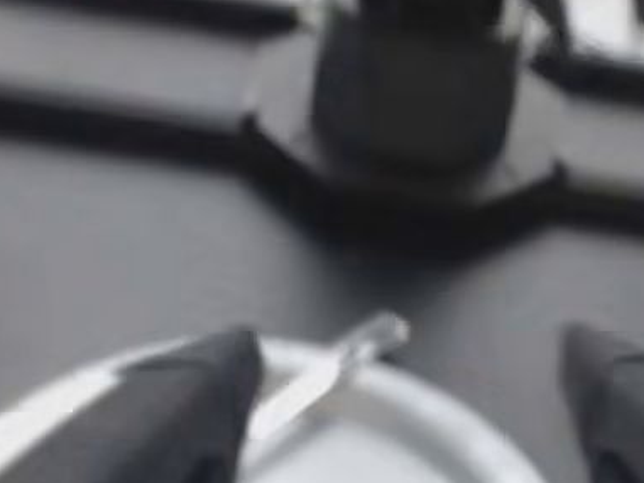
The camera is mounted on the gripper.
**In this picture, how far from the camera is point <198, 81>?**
67.4 centimetres

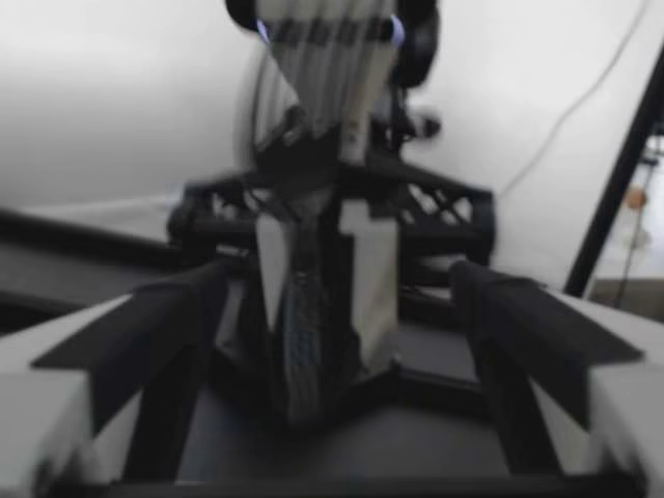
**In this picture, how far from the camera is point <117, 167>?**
80.8 centimetres

